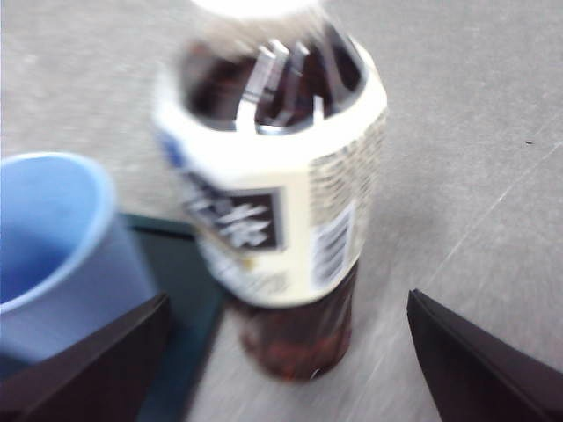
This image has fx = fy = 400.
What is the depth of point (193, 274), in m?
0.260
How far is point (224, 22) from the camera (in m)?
0.077
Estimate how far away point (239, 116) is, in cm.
8.4
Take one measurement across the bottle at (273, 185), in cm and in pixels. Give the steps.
Real size ~ 5.9 cm
Opposite edges: (175, 169), (371, 201)
Size in pixels = sqrt((371 - 175)**2 + (201 - 169)**2) = 199 px
